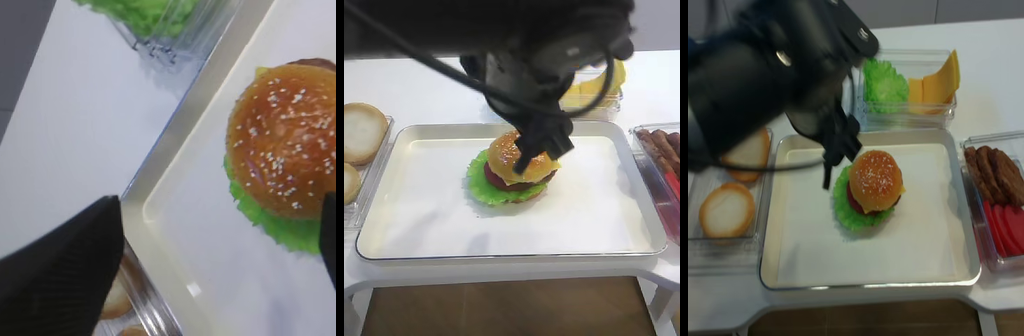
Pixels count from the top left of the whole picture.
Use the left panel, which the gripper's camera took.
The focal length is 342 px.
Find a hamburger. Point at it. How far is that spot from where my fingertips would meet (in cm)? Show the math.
Where the fingertips would meet: pixel (220, 231), depth ≈ 12.1 cm
Hamburger: pixel (305, 150), depth ≈ 17.6 cm
Forward = object depth - fingertip depth = 17.6 - 12.1 = 5.5 cm
Right of the fingertips ≈ 4.4 cm
Down from the fingertips ≈ -2.9 cm
Total distance = √(forward² + right² + down²) = √(5.5² + 4.4² + (-2.9)²) = 7.6 cm
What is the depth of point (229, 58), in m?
0.291
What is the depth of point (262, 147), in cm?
19.2
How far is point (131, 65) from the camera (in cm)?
38.6
